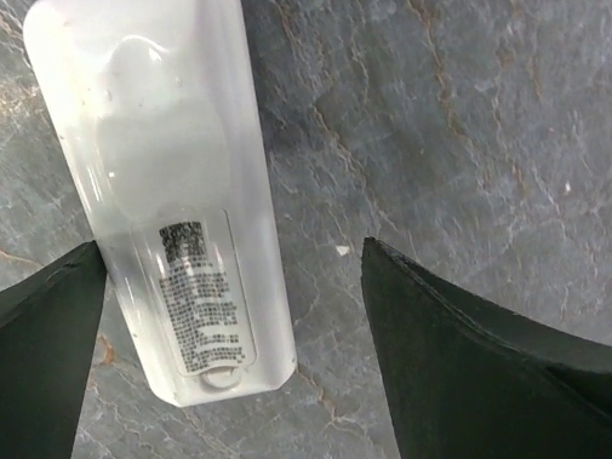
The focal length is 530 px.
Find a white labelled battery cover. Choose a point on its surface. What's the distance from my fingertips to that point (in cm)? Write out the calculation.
Where the fingertips would meet: at (232, 251), depth ≈ 14.9 cm
White labelled battery cover: at (135, 38), depth ≈ 11.3 cm
Forward = object depth − fingertip depth = 11.3 − 14.9 = -3.6 cm
Right of the fingertips ≈ -2.1 cm
Down from the fingertips ≈ -5.0 cm
Straight-line distance = √(forward² + right² + down²) = √((-3.6)² + (-2.1)² + (-5.0)²) = 6.5 cm
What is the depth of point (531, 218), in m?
0.169
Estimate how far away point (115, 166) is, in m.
0.125
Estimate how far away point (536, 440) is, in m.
0.063
